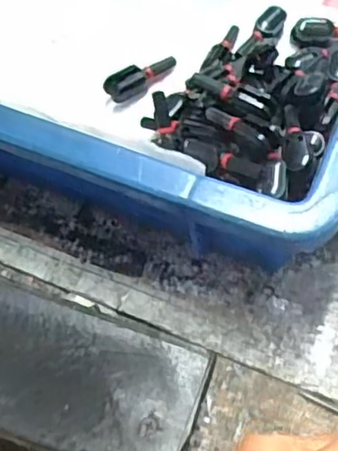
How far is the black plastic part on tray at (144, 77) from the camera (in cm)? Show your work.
Edges: (106, 93), (175, 59)
True size ≈ 4.1 cm
Size in the image = √((175 - 106)² + (93 - 59)²) = 77 px
Focal length ≈ 620 px
Depth = focal length × true size / size in the image = 620 × 4.1 / 77 = 33.0 cm
